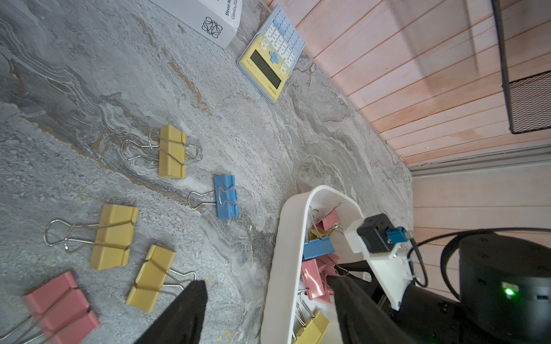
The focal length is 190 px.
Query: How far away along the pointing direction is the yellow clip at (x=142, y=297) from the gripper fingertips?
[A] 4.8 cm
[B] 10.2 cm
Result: A
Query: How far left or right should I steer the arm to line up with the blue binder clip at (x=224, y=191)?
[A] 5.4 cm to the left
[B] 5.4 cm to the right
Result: A
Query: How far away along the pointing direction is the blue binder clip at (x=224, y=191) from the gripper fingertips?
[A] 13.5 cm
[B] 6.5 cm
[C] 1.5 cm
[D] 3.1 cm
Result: A
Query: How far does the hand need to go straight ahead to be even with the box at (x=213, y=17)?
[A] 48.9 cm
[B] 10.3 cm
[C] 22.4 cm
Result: C
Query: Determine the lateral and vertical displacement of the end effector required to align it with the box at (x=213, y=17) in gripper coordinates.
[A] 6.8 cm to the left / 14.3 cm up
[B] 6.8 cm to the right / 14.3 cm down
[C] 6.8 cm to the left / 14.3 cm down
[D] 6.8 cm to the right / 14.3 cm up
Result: A
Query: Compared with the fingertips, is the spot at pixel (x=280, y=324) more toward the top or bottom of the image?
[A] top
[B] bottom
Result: B
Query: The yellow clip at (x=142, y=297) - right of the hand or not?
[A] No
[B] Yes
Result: A
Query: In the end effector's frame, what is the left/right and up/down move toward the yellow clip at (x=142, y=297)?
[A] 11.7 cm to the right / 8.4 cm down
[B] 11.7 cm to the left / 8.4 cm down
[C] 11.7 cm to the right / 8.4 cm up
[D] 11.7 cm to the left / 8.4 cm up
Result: B
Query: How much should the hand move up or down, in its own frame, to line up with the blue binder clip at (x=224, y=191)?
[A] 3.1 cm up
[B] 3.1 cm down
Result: B
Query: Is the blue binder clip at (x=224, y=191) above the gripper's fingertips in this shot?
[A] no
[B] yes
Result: B
